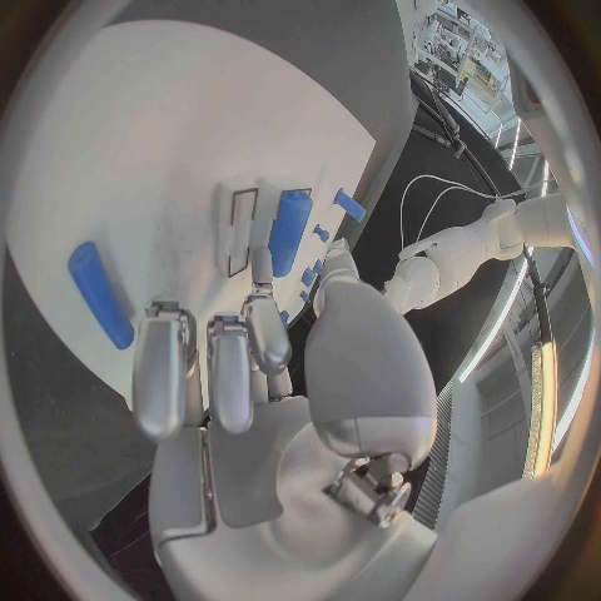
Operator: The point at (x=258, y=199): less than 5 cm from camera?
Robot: no
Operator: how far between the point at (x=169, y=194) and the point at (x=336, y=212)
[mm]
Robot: It comes to 239 mm.
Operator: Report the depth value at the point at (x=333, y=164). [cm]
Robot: The camera is 16.5 cm from the point at (x=333, y=164).
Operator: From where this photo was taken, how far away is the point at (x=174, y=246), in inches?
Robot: 3.2 in, roughly.
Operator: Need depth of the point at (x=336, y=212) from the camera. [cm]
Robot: I'd estimate 25.2 cm.
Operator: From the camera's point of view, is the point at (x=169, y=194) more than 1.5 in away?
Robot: yes
